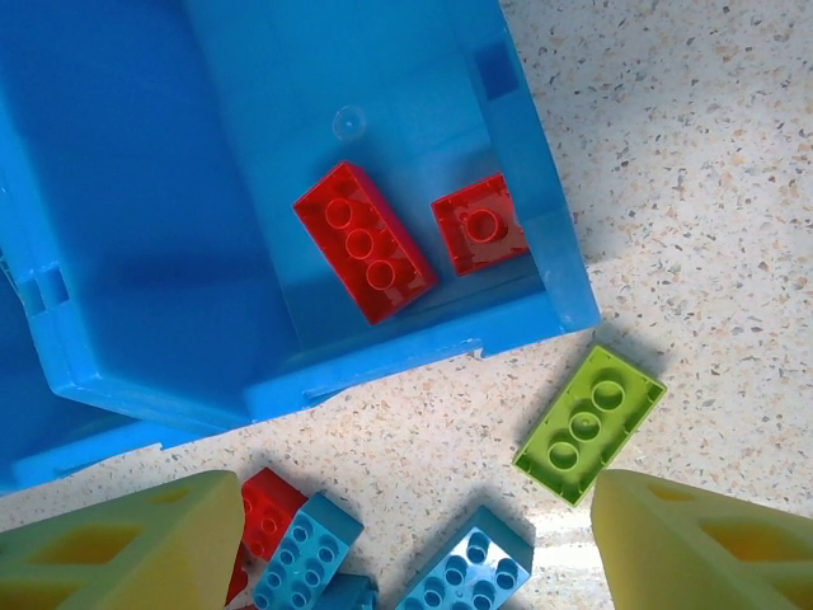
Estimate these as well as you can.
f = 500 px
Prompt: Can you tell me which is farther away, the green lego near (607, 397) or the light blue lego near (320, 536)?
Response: The light blue lego

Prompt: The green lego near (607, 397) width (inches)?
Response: 1.2 in

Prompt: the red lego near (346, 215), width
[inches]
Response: 1.4 in

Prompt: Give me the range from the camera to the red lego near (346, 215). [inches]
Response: 8.6 in

